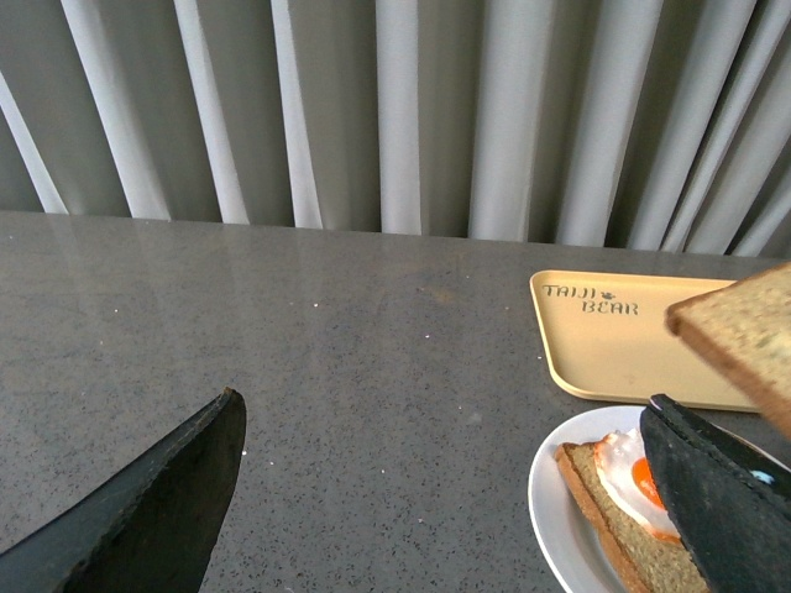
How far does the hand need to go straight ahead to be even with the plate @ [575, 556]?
Approximately 4.0in.
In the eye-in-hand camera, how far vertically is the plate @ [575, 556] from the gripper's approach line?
Target offset 8.3in down.
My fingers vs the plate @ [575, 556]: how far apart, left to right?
3.9in right, approximately.
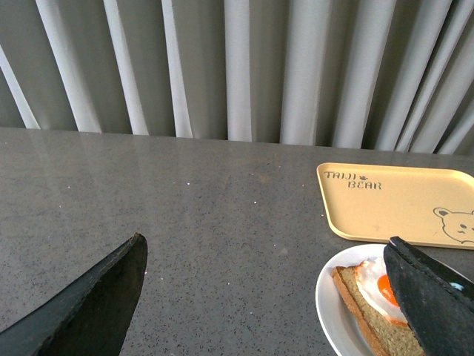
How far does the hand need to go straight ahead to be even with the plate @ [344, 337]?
Approximately 3.9in.
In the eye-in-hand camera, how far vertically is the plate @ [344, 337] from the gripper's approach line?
Target offset 8.4in down.
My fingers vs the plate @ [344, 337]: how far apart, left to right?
3.9in right, approximately.
